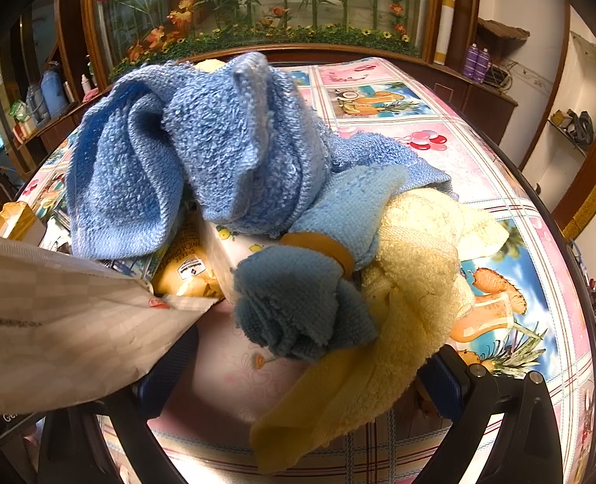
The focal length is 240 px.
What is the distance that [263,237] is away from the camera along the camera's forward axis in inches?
3.58

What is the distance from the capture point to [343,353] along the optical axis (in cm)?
6.7

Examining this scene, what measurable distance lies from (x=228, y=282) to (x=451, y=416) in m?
0.099

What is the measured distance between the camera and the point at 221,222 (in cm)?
7.7

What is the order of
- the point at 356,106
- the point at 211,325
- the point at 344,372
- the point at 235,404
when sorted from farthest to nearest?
1. the point at 356,106
2. the point at 211,325
3. the point at 235,404
4. the point at 344,372

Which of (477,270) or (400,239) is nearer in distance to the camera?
(400,239)

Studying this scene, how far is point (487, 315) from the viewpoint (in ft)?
0.346

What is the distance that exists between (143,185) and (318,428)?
93 millimetres

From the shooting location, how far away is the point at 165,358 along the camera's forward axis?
0.074m

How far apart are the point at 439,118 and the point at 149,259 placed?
0.309 metres

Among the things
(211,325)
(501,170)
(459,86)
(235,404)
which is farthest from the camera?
(459,86)

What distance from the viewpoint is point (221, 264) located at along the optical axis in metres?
0.095

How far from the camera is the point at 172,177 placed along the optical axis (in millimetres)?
66

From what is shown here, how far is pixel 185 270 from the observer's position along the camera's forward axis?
10.2cm

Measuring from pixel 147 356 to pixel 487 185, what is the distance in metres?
0.250

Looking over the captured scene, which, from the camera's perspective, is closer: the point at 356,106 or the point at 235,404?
the point at 235,404

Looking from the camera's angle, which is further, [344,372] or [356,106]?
[356,106]

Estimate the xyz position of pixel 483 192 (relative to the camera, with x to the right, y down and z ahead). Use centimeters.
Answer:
(15.4, -4.3, 15.6)

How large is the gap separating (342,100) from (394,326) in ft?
1.019

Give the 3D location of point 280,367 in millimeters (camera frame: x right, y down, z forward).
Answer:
(-8, 57, 101)

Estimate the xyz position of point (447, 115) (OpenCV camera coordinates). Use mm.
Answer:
(183, -158, 229)

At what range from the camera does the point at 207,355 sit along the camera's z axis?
0.338 feet

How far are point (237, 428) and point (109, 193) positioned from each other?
108 mm
